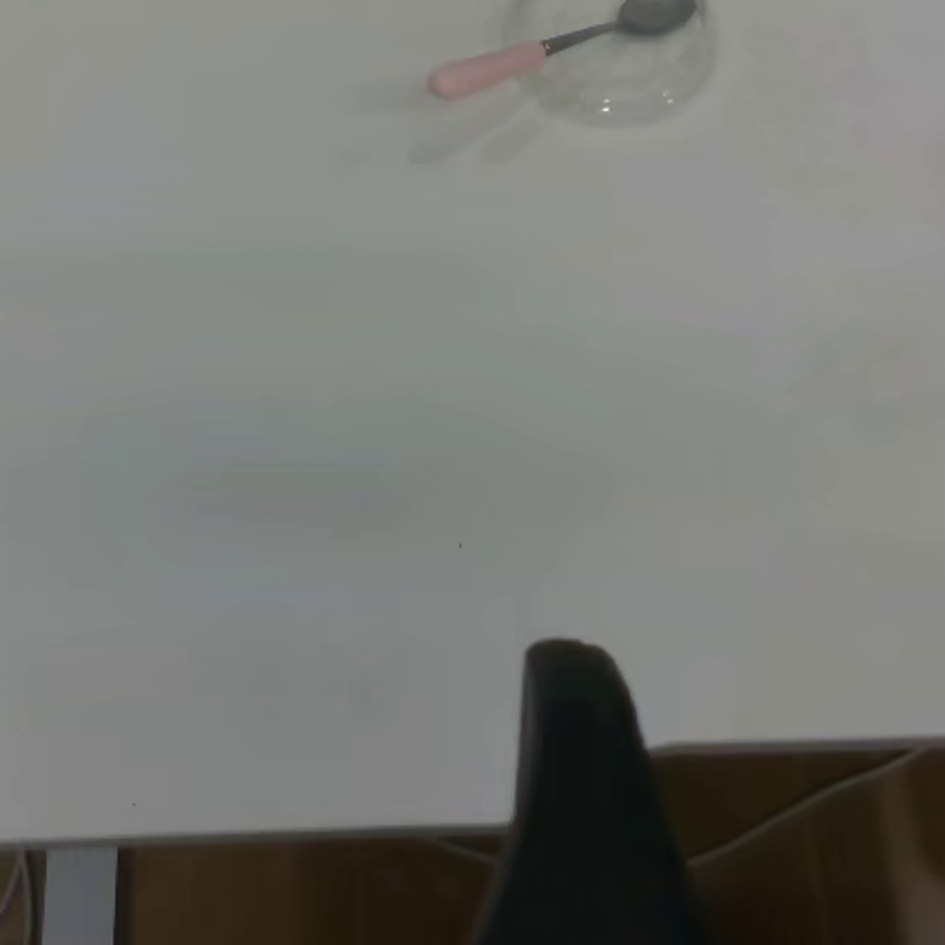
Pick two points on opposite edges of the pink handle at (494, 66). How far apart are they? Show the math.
Actual size ≈ 5.1 cm
Opposite edges: (432, 87), (543, 50)
Size in the image = sqrt((543 - 432)^2 + (87 - 50)^2) = 117 px
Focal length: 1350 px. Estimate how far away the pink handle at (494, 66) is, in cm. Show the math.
Depth = focal length * actual size / size in the image = 1350 * 5.1 / 117 = 58.8 cm
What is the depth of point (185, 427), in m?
0.507
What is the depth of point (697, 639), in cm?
47.7
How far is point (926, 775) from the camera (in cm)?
116.9
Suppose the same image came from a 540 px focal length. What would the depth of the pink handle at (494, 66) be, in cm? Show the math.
Depth = focal length * actual size / size in the image = 540 * 5.1 / 117 = 23.5 cm
